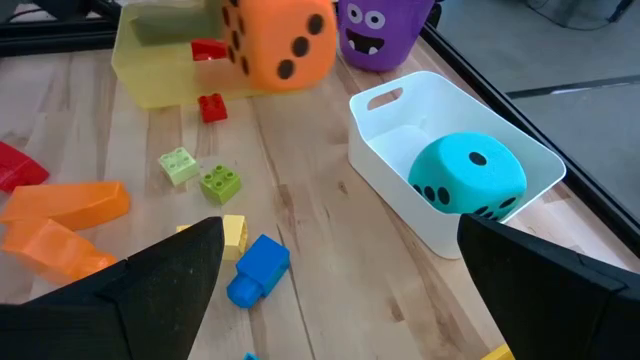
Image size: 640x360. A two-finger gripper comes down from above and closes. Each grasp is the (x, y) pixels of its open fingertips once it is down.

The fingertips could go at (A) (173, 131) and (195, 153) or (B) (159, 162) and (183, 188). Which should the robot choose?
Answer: B

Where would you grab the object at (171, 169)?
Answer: [[147, 181], [214, 161]]

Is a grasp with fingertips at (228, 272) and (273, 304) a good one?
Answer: Yes

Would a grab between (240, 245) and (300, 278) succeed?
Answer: No

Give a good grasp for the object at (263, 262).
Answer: [[225, 321], [285, 243]]

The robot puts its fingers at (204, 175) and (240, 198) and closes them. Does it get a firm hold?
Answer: Yes

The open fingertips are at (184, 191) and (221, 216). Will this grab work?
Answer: No

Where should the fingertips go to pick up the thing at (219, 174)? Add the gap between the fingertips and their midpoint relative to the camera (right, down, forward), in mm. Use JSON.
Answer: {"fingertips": [[181, 188], [260, 185]], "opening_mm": 86, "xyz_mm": [-108, 9, 360]}

